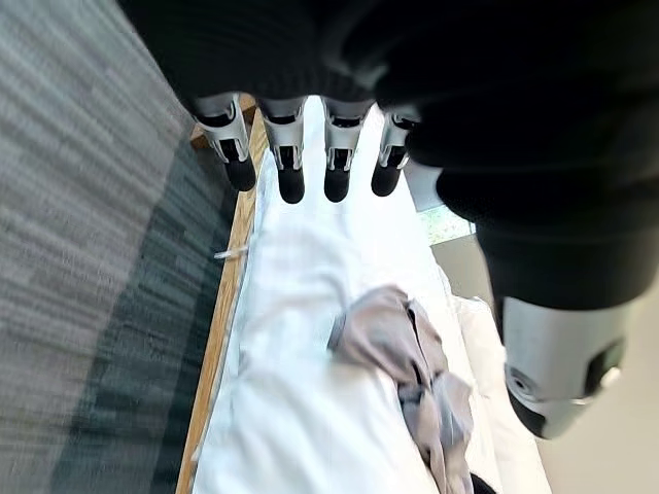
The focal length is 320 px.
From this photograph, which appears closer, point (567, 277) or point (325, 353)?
point (567, 277)

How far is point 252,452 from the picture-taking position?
0.396 metres

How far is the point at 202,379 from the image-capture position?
0.548 meters

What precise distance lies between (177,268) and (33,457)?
0.485 m

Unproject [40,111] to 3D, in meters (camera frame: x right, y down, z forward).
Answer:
(-0.621, -0.325, 0.667)

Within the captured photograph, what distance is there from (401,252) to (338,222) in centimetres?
12.3

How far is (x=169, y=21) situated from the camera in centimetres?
6.4

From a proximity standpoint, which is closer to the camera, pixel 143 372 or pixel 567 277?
pixel 567 277

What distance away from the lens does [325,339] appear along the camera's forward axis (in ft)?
1.477

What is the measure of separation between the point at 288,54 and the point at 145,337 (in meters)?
0.849

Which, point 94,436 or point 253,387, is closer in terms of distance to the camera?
point 253,387

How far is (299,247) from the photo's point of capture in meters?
0.552

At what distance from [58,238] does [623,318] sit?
2.784 ft

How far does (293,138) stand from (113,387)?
75.5cm

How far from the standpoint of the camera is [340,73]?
70mm

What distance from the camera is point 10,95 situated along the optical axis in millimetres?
621

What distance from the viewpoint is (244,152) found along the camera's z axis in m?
0.148

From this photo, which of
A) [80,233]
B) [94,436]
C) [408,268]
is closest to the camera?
[408,268]

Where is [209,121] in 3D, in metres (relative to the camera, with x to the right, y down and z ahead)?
(-0.047, -0.053, 0.119)

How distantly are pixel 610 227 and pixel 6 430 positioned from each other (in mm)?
783

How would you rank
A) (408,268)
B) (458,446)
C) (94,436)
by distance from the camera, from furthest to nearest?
(94,436)
(408,268)
(458,446)

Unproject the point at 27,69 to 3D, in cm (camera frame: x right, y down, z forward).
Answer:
(-64.8, -41.3, 65.9)

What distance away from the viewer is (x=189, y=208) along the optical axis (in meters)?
0.985
